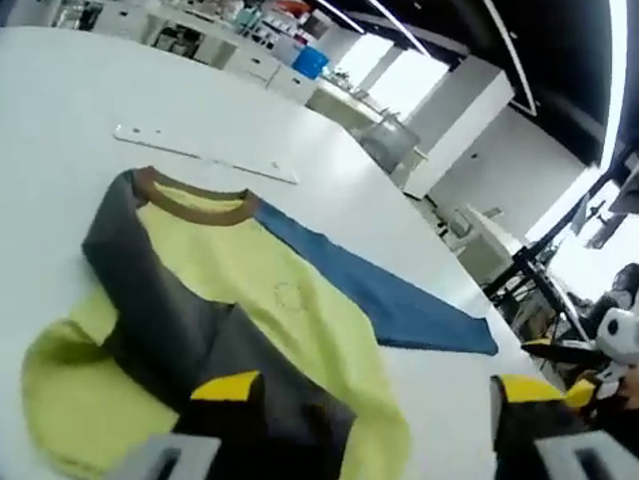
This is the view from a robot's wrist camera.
Looking through the camera, the brown collar @ (220, 216) is about 28.8 centimeters away.
The camera sees the spot at pixel (512, 48) at a depth of 243.4 centimeters.
The estimated distance from the spot at pixel (365, 364) to the spot at pixel (326, 25) is 595.9 centimeters.
